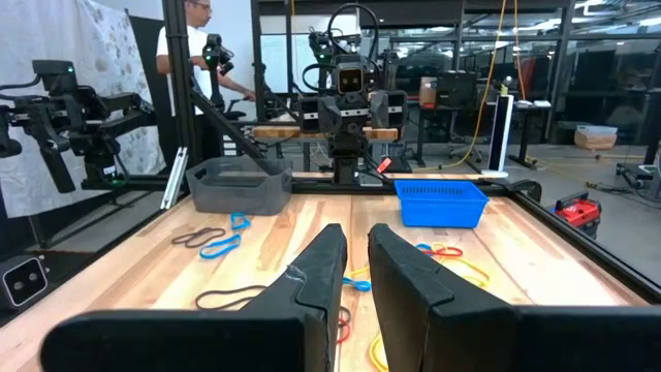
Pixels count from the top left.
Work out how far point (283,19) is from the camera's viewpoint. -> roughly 3446 mm
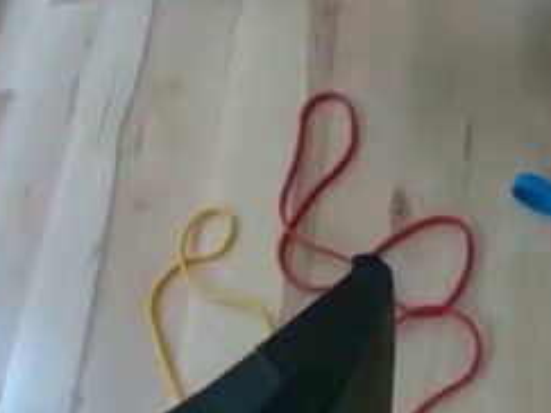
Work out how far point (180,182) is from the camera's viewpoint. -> roughly 351 mm
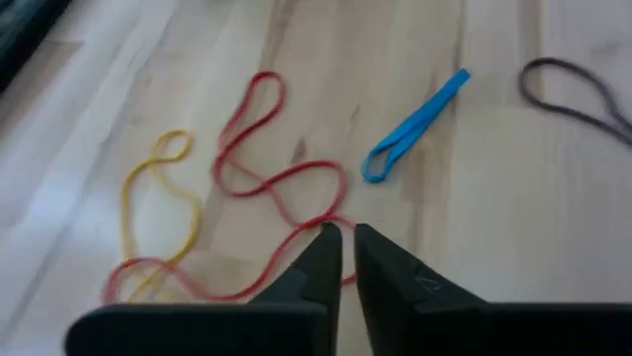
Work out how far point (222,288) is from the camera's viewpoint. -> roughly 164 mm
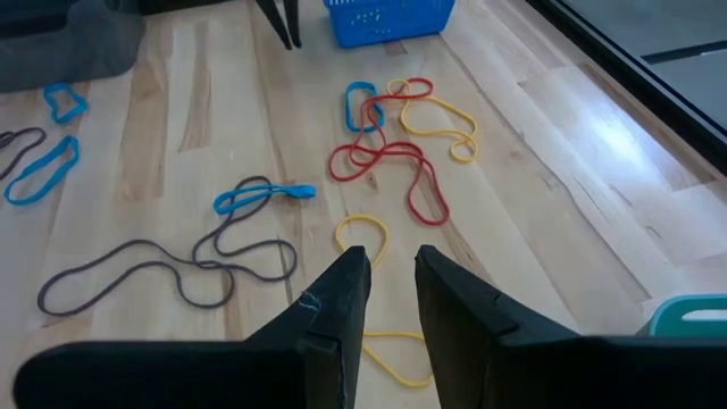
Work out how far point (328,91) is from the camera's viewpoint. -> roughly 381 mm
